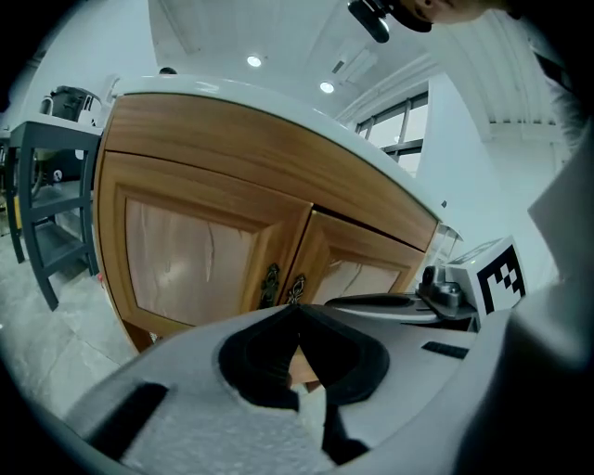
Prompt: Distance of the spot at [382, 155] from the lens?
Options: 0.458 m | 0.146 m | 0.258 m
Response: 0.146 m

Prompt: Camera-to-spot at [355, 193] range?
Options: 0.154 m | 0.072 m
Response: 0.154 m

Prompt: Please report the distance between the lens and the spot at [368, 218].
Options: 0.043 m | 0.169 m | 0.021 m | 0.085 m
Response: 0.169 m

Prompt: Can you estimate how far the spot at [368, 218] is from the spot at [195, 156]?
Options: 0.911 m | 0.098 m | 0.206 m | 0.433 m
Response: 0.206 m

